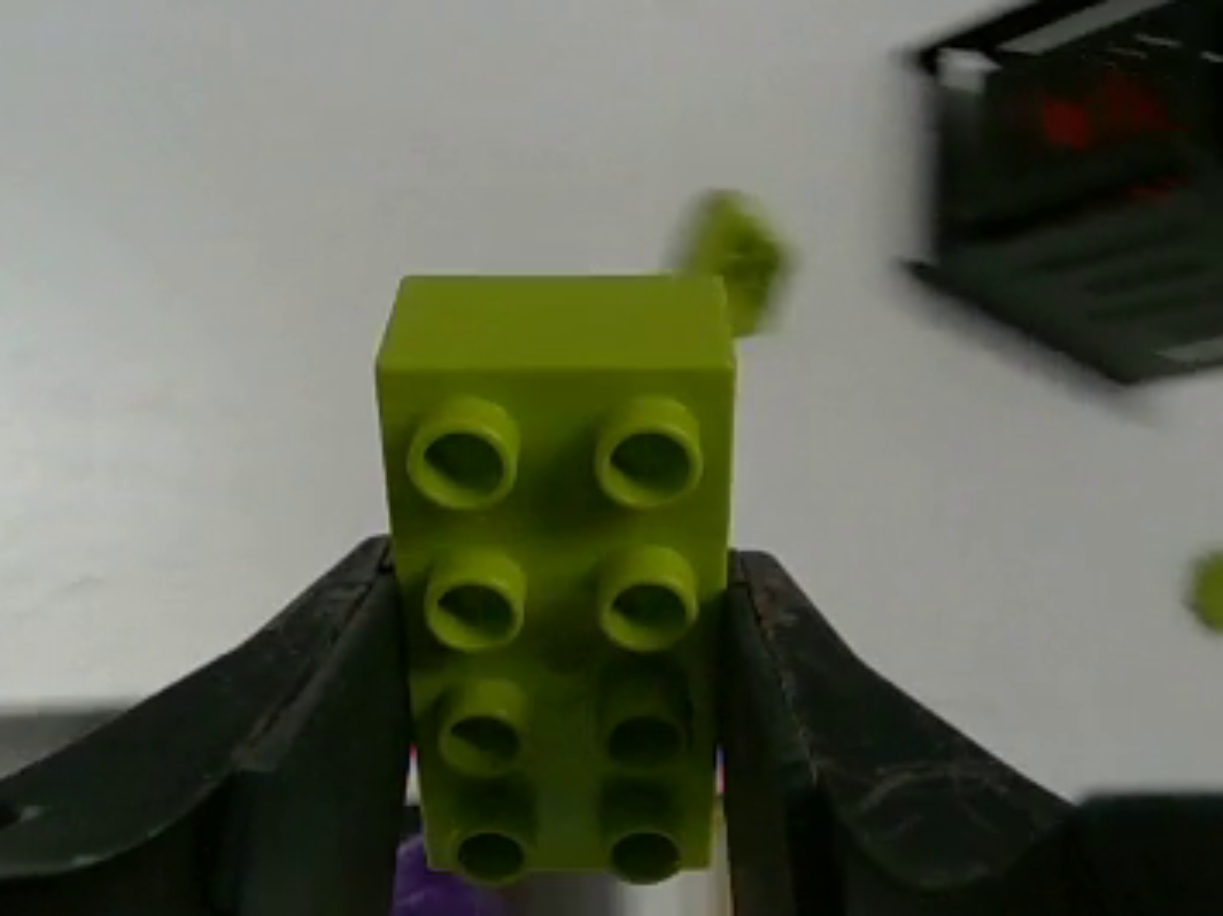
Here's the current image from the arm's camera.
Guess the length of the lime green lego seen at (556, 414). 6.4 cm
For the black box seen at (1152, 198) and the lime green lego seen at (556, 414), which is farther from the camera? The black box
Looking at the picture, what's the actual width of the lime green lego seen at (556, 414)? 3.1 cm
